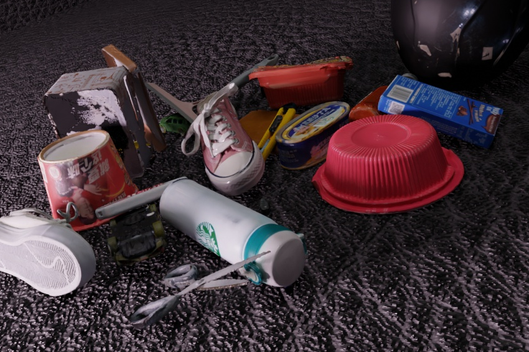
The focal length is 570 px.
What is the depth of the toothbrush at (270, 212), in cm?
67.5
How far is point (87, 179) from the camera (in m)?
0.802
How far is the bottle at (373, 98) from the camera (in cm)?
91.6
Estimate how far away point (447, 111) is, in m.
0.805
